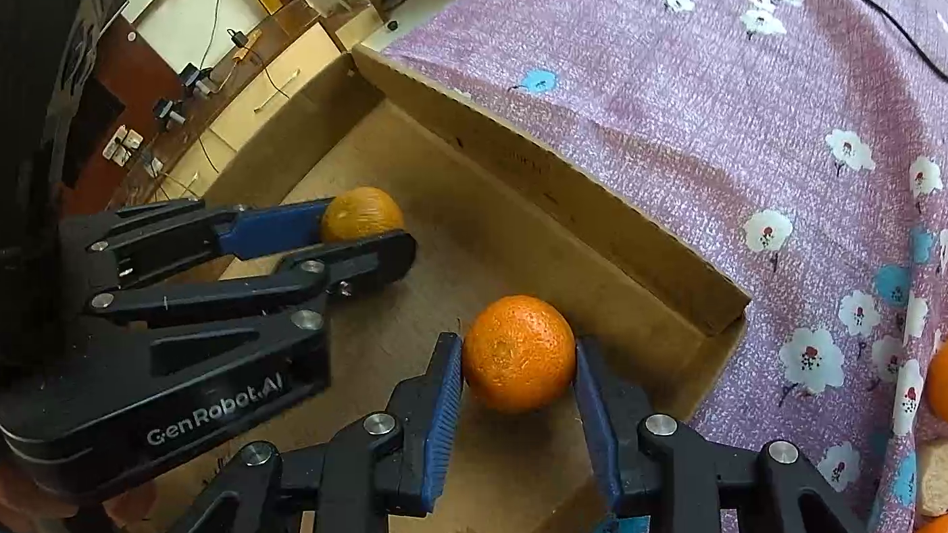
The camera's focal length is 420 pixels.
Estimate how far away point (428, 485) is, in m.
0.07
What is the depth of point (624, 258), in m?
0.13
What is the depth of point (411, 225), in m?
0.17
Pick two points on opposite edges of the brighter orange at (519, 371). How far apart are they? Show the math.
Physical size ≈ 3.5 cm
Edge pixels: (519, 294), (519, 413)
Size in pixels = 413 - 294 = 119 px
